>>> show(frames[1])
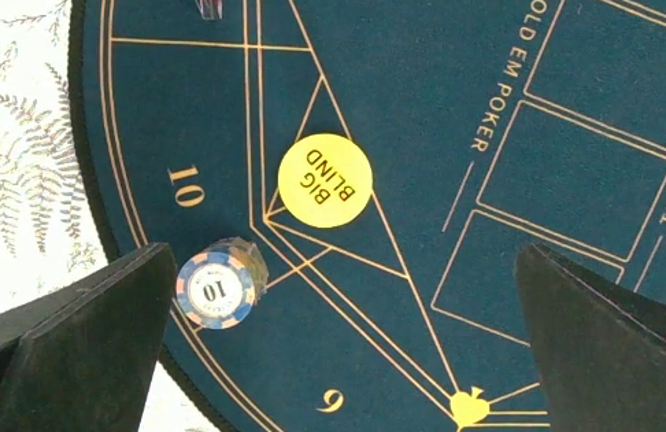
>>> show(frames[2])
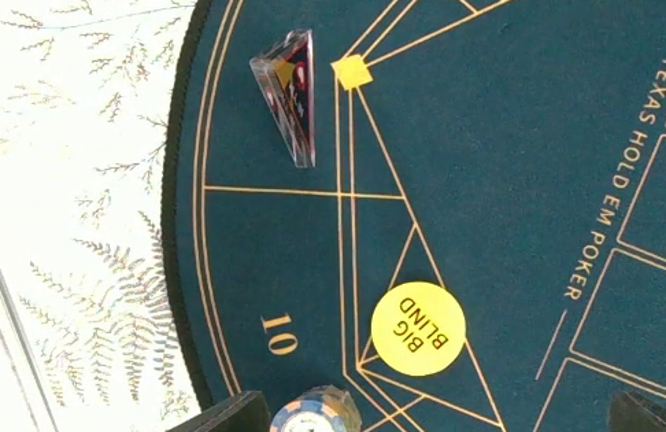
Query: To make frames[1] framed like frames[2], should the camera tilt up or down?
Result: Up.
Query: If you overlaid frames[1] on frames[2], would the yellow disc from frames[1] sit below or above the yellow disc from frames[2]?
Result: Above.
